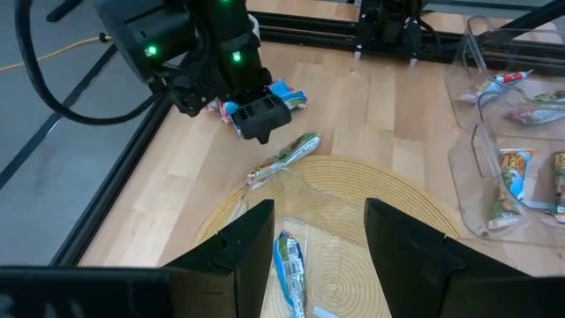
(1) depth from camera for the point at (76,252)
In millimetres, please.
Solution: about 357 millimetres
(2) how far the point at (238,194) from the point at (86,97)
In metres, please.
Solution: about 1.881 metres
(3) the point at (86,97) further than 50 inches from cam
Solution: yes
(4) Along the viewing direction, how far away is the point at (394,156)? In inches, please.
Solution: about 17.4 inches
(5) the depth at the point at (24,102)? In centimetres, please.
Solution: about 178.9 centimetres
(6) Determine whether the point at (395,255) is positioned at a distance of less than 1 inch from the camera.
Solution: no
